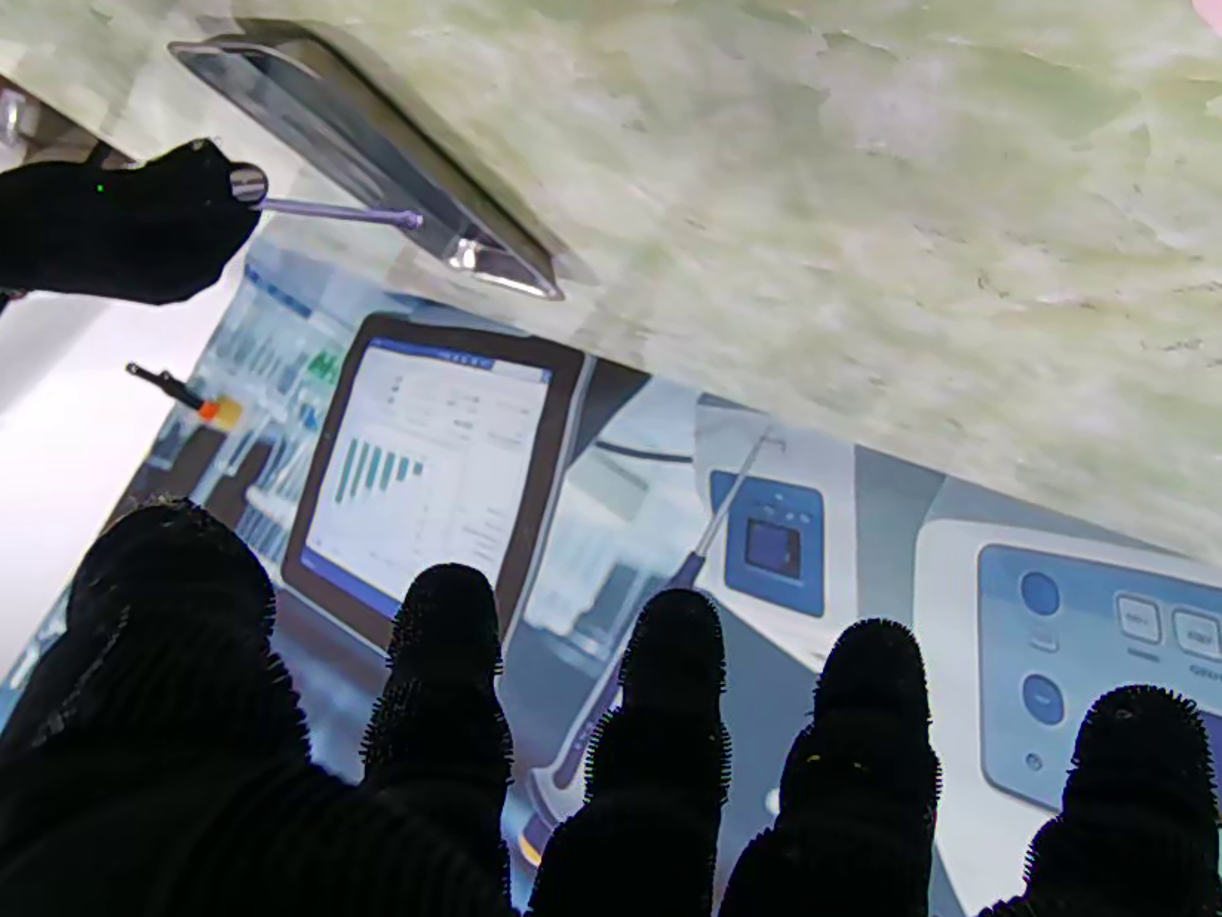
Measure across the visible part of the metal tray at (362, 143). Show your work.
True size: about 19.4 cm
Edge pixels: (230, 34), (559, 284)
Apparent size = sqrt((559 - 230)^2 + (284 - 34)^2) = 413 px
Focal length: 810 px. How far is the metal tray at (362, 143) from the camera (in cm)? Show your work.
Depth = focal length * true size / apparent size = 810 * 19.4 / 413 = 38.0 cm
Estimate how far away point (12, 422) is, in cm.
146.3
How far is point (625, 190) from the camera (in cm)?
31.5
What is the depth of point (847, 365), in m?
0.37
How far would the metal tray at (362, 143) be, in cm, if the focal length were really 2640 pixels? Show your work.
Depth = focal length * true size / apparent size = 2640 * 19.4 / 413 = 124.0 cm
